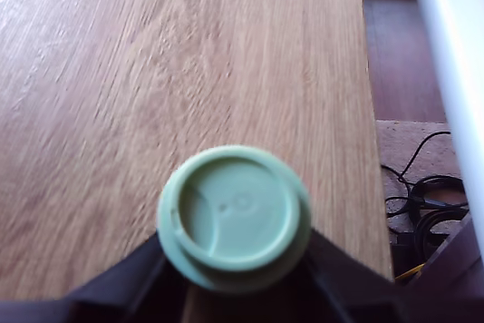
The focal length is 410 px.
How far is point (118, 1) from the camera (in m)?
0.20
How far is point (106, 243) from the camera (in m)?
0.13
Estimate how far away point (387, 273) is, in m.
0.12
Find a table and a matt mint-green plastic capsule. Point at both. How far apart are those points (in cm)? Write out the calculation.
Table: at (104, 89), depth ≈ 16.9 cm
Matt mint-green plastic capsule: at (234, 217), depth ≈ 8.7 cm
Gap in the image plane ≈ 6.0 cm
Depth gap = 16.9 - 8.7 = 8.2 cm
Total distance = √(gap in the image plane² + depth gap²) = √(6.0² + 8.2²) = 10.2 cm
